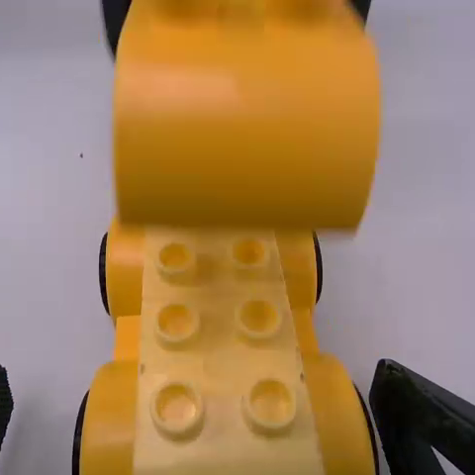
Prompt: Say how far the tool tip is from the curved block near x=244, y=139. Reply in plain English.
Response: The gap between the jaw tips and the curved block near x=244, y=139 is about 0.068 m.

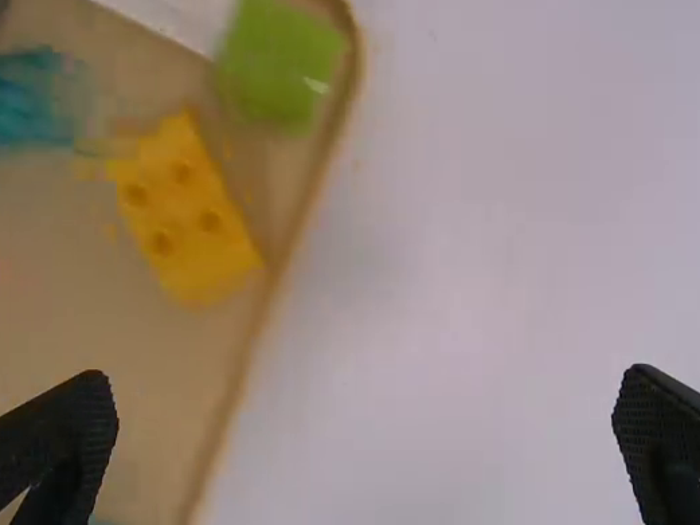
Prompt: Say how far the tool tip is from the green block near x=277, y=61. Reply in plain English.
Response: The gap between the jaw tips and the green block near x=277, y=61 is about 0.105 m.

